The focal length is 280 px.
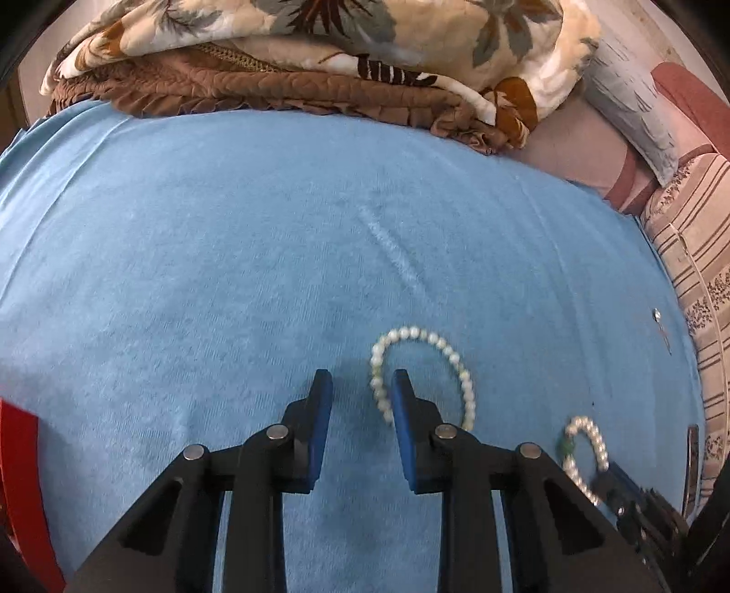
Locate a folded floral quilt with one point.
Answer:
[297,54]

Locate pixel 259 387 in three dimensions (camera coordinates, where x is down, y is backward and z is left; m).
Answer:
(0.037, -0.116, 0.046)

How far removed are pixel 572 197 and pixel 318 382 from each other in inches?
16.42

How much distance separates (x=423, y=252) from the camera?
0.174 metres

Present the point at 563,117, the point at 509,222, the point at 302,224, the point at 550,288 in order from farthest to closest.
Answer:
the point at 563,117
the point at 509,222
the point at 550,288
the point at 302,224

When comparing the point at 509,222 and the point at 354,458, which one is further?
the point at 509,222

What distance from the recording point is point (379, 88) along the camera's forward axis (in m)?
0.227

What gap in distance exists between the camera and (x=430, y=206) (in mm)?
199

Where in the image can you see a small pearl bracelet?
(421, 373)

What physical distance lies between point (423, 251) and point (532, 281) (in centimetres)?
9.5

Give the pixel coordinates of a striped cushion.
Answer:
(703, 297)

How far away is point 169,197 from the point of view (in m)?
0.154

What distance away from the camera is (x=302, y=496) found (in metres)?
0.098

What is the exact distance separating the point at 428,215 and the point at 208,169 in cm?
17.2

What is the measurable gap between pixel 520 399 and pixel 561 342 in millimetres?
66

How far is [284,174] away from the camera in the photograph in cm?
18.4

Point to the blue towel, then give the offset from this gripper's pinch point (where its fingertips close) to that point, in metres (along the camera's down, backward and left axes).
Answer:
(227, 273), offset (-0.052, -0.008, 0.073)

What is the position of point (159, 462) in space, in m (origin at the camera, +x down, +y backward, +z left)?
(0.071, -0.087, 0.092)

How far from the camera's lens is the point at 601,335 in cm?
18.4

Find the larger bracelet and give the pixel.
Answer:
(414, 333)

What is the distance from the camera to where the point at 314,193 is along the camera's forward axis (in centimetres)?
17.9

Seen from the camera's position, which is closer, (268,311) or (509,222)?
(268,311)
